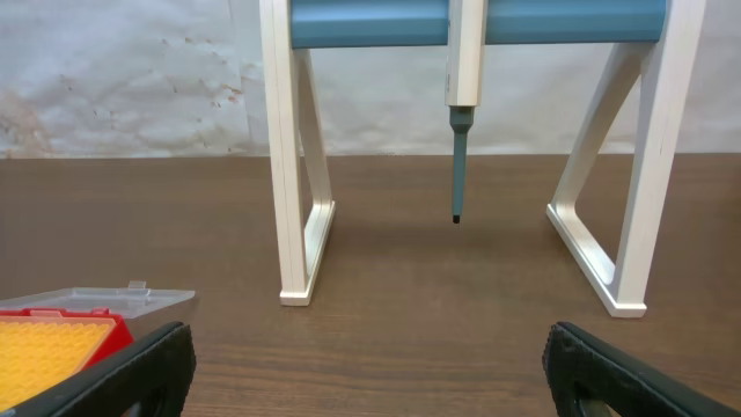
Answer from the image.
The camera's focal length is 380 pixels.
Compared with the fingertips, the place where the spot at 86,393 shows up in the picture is lower.
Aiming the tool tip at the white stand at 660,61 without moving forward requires 0.19 m right and 0.04 m up.
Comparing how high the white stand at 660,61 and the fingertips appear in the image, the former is higher.
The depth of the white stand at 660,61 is 0.25 m.
